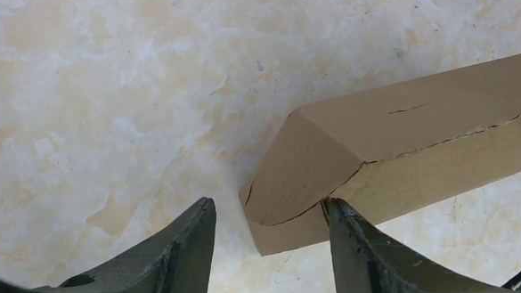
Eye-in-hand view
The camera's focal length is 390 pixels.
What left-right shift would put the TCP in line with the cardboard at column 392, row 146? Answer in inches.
Right 1.9 inches
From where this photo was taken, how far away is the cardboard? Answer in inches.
6.2 inches
